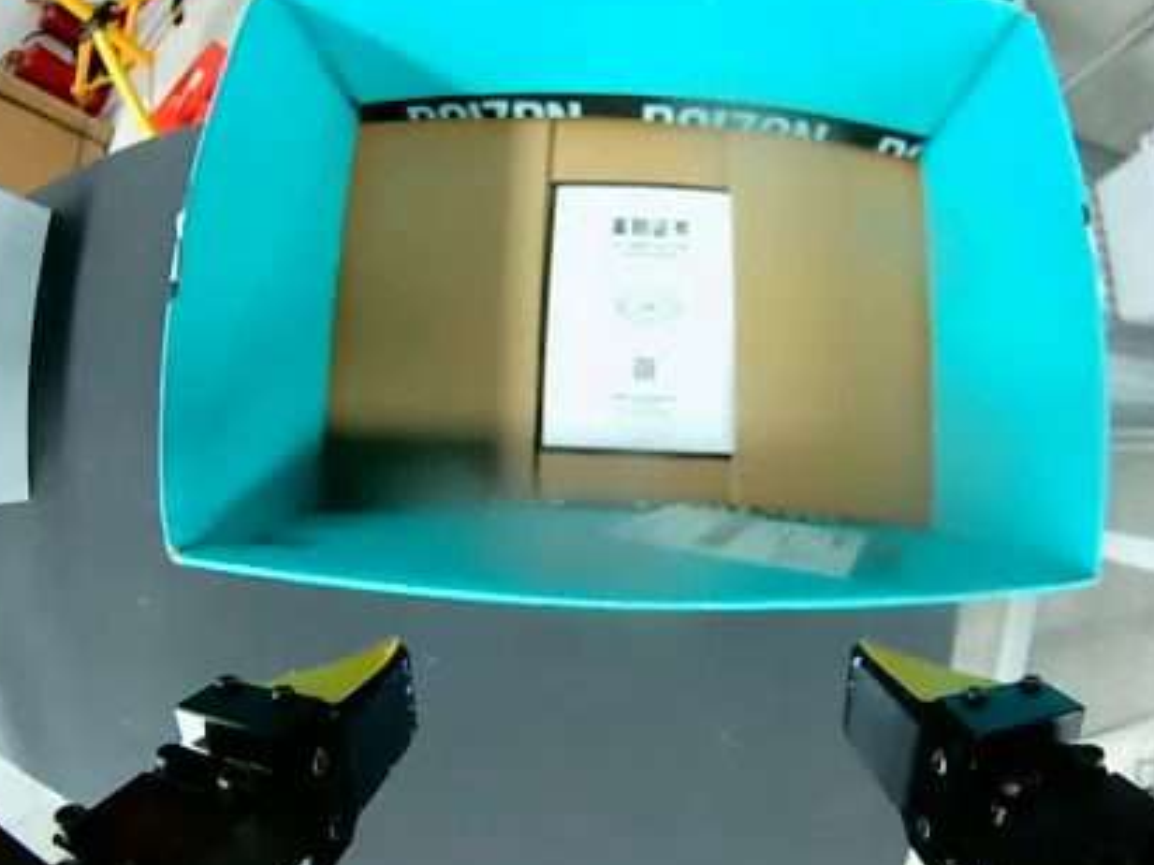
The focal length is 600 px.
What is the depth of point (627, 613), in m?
0.351
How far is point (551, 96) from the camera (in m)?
0.315
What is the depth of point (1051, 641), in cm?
47.2
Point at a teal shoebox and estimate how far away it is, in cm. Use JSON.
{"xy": [240, 285], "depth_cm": 23.4}
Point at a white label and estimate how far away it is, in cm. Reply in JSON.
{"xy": [635, 313], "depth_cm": 34.7}
